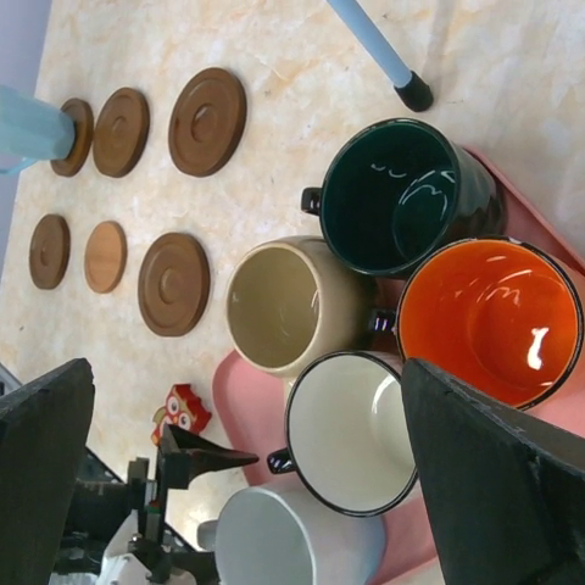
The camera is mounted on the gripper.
If the image were rotated 180 degrees in its own plane, which side of the white mug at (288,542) would the dark green cup at (406,198) be on, left or right? -> Left.
Using clock directions with 12 straight ahead, is the dark green cup at (406,198) nearer 3 o'clock or 9 o'clock for someone behind the camera facing the same way? -> 3 o'clock.
If the orange cup at (502,313) were nudged slightly to the left in the image, would the gap between it and the white mug in the photo shrink? -> Yes.
As a shutter curtain closes across the frame starting from the right, which is hidden last, the beige cup at (297,304) or the orange cup at (502,313)? -> The beige cup.
